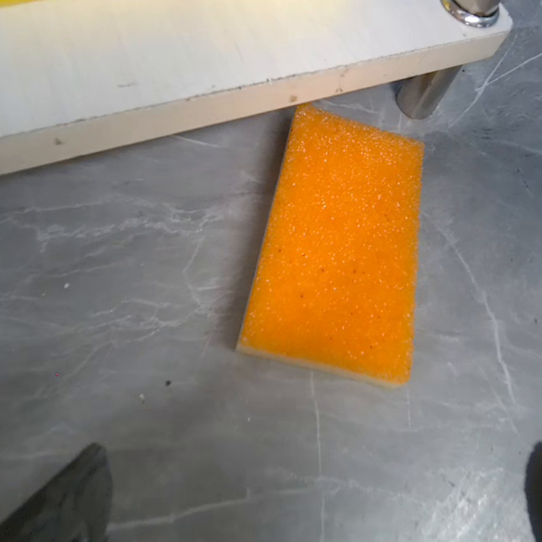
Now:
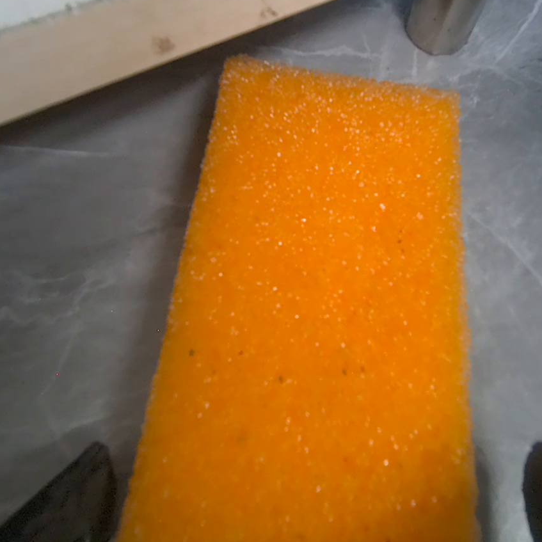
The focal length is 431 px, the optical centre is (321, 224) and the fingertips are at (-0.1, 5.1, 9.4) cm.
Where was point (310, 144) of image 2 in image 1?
[342, 157]
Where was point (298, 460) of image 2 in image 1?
[329, 307]
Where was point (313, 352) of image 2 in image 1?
[339, 261]
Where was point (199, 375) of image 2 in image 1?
[283, 262]
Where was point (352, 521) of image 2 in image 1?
[354, 335]
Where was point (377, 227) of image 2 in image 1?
[374, 206]
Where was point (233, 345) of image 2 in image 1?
[299, 251]
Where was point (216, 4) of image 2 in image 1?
[320, 85]
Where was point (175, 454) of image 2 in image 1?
[270, 295]
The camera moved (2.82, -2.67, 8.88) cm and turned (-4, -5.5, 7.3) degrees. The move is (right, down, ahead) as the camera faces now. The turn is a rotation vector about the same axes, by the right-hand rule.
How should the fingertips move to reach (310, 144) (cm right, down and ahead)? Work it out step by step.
In image 1: (342, 157)
Lens distortion: small
With the camera's turn undone = (342, 157) rotated by (4, 5.5, -7.3) degrees = (373, 120)
Disparity in x = 373 - 310 = 63 px
Pixels from centre = 373 - 321 = 52 px
Depth = (focal length · move right - pixels from centre · move ahead) / disparity = (431 · 2.82 - 52 · 8.88) / 63 = (1215.42 - 461.76) / 63 = 753.66 / 63 = 12.0 cm
Right of the camera = (x - centre x) · depth / focal length = (310 - 321) · 12.0 / 431 = -0.3 cm
Down from the camera = (y - centre y) · depth / focal length = (144 - 224) · 12.0 / 431 = -2.2 cm
From the fingertips = (right, down, depth) - fingertips = (-0.3, -2.2, 12.0) - (-0.1, 5.1, 9.4) = (-0.2, -7.3, 2.6) cm
Between the fingers? no
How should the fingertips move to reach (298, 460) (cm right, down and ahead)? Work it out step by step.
In image 1: (329, 307)
Lens distortion: small
With the camera's turn undone = (329, 307) rotated by (4, 5.5, -7.3) degrees = (379, 272)
Disparity in y = 272 - 460 = -188 px
Pixels from centre = 272 - 224 = 48 px
Depth = (focal length · move down - pixels from centre · move ahead) / disparity = (431 · (-2.67) - 48 · 8.88) / (-188) = (-1150.77 - 426.24) / (-188) = -1577.01 / (-188) = 8.4 cm
Right of the camera ≈ -0.4 cm
Down from the camera ≈ 4.3 cm
From the fingertips = (right, down, depth) - fingertips = (-0.4, 4.3, 8.4) - (-0.1, 5.1, 9.4) = (-0.3, -0.8, -1.0) cm
Between the fingers? maybe
